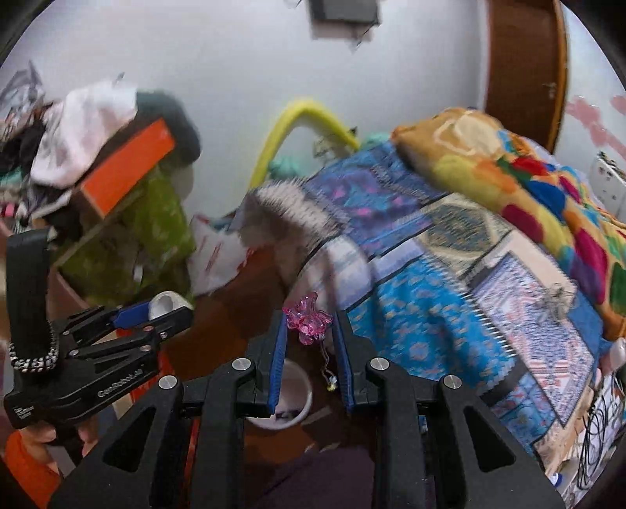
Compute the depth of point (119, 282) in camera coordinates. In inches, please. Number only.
21.9
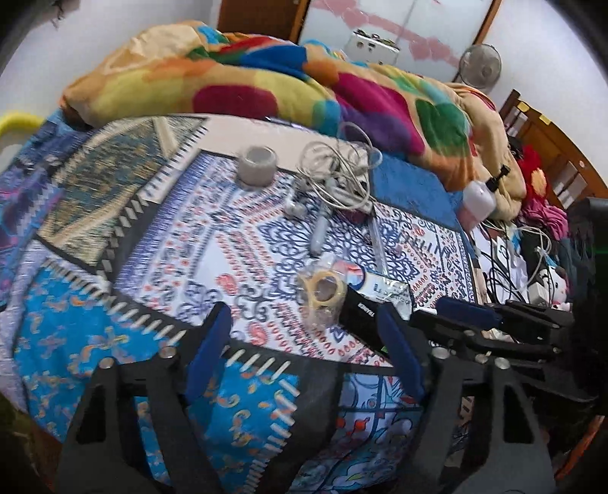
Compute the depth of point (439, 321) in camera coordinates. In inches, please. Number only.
4.9
